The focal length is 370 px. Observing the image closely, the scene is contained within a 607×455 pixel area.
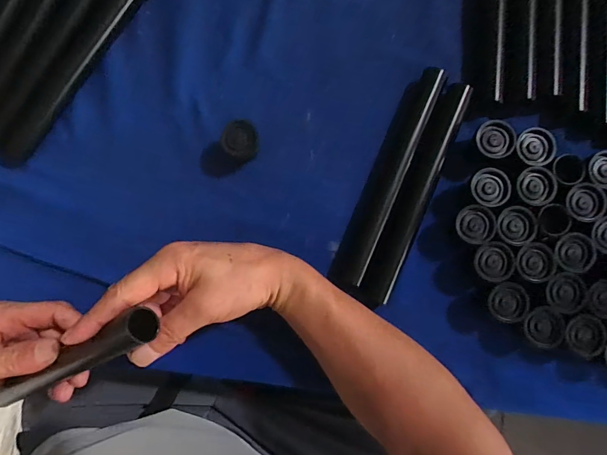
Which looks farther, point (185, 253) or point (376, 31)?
point (376, 31)

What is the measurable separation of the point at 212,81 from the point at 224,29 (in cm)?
5.7

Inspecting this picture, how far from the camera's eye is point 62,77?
36.0cm

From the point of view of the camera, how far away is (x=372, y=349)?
0.961 ft

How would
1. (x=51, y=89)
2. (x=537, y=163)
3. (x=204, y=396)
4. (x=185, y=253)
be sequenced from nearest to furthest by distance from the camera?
1. (x=185, y=253)
2. (x=537, y=163)
3. (x=51, y=89)
4. (x=204, y=396)

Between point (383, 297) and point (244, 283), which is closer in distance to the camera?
point (244, 283)

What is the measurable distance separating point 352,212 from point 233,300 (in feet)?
0.498

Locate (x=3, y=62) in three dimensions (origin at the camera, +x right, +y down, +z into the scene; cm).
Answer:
(-29.5, -16.3, 36.2)

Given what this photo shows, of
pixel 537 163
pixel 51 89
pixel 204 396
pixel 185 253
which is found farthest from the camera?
pixel 204 396

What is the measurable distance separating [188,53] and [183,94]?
42mm

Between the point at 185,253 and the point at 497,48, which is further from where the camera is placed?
the point at 497,48

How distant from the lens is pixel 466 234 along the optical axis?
331 millimetres

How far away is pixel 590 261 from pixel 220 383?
1.325 ft

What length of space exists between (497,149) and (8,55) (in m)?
0.474

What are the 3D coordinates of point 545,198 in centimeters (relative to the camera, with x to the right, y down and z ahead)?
(21.1, -2.5, 32.0)

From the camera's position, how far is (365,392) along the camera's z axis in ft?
0.988

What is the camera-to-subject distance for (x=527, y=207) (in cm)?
32.2

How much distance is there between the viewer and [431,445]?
27.5 centimetres

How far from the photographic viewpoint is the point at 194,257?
27.1cm

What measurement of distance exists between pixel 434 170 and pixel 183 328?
0.257m

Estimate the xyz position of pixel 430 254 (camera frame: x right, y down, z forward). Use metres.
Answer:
(0.124, 0.026, 0.361)

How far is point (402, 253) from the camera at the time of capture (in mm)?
340

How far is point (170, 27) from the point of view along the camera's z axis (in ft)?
1.242
